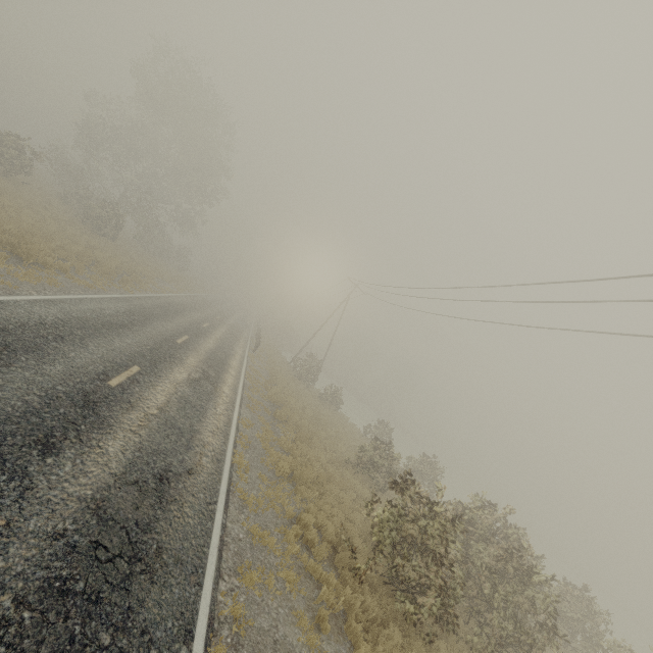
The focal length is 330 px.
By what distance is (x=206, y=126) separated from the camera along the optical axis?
33594 millimetres

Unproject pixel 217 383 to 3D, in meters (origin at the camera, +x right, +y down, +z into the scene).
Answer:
(-4.71, 2.46, 14.16)

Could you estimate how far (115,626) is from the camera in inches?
152

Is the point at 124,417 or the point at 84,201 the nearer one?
the point at 124,417

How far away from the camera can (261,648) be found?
201 inches

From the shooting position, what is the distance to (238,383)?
16.5m

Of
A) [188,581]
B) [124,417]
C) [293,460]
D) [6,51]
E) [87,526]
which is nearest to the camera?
[87,526]

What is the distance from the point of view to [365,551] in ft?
31.4

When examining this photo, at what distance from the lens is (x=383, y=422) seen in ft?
89.2

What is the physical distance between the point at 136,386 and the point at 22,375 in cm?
280

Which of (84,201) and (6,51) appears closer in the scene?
(84,201)

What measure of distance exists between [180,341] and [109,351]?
5818mm

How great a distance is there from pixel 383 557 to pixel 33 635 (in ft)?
29.6

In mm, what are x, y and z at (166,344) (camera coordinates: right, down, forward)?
(-6790, 759, 13883)

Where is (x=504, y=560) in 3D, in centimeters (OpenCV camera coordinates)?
(513, 674, 940)

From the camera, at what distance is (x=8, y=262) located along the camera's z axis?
11188mm

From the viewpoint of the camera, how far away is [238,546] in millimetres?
6680

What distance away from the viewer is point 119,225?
27.3 m

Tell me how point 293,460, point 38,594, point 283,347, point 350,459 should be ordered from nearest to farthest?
point 38,594 < point 293,460 < point 350,459 < point 283,347

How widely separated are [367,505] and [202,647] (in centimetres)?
625

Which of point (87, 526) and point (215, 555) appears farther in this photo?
point (215, 555)
